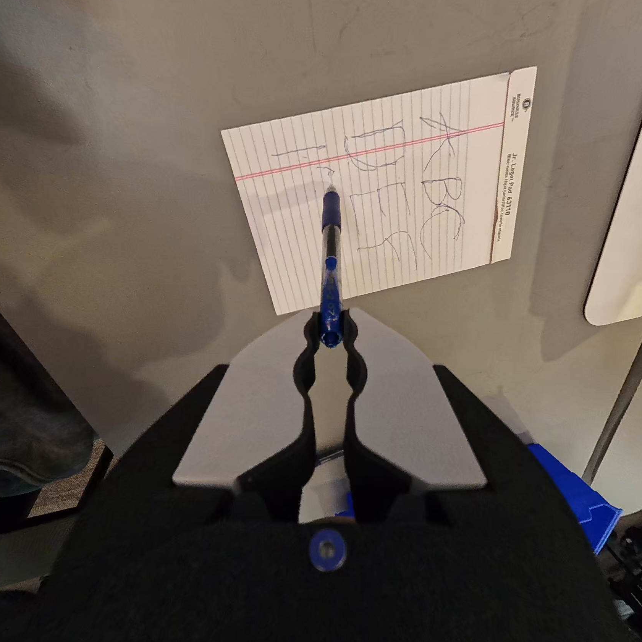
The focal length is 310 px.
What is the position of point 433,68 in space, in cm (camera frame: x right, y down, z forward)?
(7.1, -15.8, 19.9)

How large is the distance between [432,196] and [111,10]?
20.9 cm

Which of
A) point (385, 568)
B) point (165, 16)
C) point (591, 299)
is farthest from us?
point (591, 299)

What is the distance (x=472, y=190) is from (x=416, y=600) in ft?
0.842

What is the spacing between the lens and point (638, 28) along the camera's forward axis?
20.3 cm

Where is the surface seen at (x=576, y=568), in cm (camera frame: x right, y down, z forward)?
(4.2, 4.1, 4.7)

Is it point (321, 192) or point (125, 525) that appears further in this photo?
point (321, 192)

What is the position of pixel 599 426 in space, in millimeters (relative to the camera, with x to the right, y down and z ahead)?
(382, 145, 400)

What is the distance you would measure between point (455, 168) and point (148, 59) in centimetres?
19.8

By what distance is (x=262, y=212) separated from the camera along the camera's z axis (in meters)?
0.220

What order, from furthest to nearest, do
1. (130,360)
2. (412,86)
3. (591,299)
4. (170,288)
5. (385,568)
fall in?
(591,299) > (130,360) > (170,288) > (412,86) > (385,568)

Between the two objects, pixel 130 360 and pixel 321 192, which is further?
pixel 130 360

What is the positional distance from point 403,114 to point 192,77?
128 mm

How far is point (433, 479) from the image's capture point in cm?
6.1

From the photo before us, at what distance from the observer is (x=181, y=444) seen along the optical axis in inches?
2.75

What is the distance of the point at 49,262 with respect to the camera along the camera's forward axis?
0.217 metres

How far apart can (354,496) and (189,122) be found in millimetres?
393

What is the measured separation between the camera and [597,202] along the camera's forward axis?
0.831 ft

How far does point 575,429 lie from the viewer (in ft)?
1.295

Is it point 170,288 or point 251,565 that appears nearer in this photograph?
point 251,565

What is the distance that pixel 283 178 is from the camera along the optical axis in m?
0.213

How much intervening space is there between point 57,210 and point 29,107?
0.053m

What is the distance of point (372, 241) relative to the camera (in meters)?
0.239
